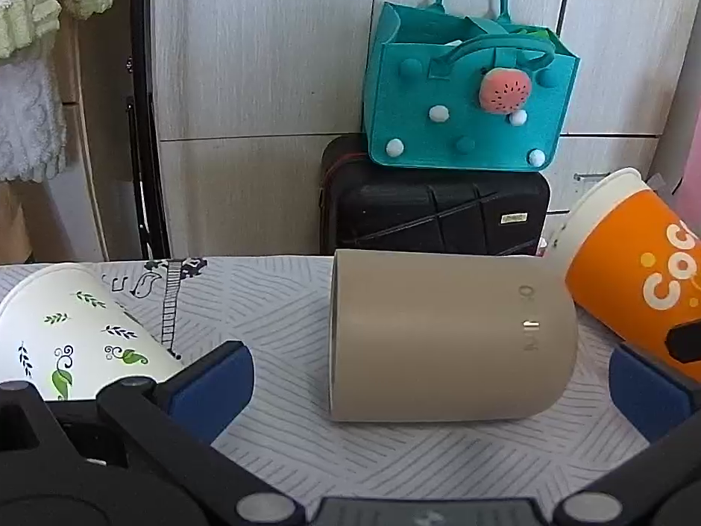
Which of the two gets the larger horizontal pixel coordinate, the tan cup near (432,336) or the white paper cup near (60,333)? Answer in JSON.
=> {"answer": "the tan cup"}
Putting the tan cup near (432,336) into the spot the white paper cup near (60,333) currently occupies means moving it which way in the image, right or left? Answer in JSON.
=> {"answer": "left"}
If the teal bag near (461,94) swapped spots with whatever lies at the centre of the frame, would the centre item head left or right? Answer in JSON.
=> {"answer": "right"}
